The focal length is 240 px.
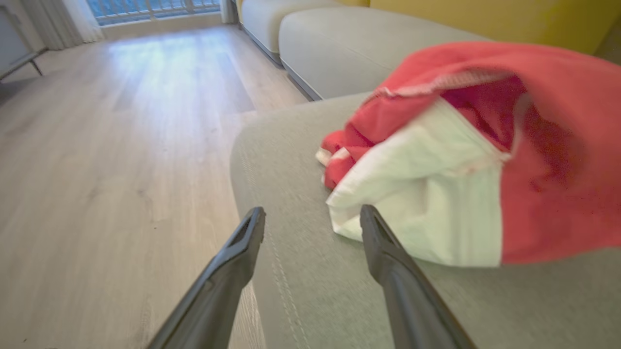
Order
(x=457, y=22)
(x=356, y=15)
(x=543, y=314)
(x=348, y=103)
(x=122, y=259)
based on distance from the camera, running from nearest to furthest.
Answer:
(x=543, y=314), (x=348, y=103), (x=122, y=259), (x=457, y=22), (x=356, y=15)

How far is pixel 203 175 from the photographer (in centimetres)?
88.2

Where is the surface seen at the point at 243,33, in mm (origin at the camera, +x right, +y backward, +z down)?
(-714, -2603, -1529)

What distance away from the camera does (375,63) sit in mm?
708

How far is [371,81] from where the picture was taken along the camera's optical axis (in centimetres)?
70.6

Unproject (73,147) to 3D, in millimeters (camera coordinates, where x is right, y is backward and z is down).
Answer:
(-1067, -1059, -125)

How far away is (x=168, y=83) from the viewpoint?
159.7 centimetres

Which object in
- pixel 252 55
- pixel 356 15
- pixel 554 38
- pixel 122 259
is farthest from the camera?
pixel 252 55

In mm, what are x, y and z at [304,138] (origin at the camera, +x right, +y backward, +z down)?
(-8, -373, -56)

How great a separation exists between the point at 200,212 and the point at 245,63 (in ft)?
4.83

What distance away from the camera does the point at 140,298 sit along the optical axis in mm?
560

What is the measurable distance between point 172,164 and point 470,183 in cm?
100.4

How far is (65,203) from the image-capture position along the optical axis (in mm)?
800

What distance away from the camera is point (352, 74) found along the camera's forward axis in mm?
793

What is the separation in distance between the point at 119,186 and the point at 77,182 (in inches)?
7.16

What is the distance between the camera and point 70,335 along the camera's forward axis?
50.0cm

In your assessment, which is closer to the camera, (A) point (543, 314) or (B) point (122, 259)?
(A) point (543, 314)

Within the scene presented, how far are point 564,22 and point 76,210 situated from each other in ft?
5.45

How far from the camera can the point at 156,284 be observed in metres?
0.58

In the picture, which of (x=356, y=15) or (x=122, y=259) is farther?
(x=356, y=15)

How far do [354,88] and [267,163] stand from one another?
1.825 ft

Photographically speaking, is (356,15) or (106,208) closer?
(106,208)

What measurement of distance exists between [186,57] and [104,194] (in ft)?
5.43
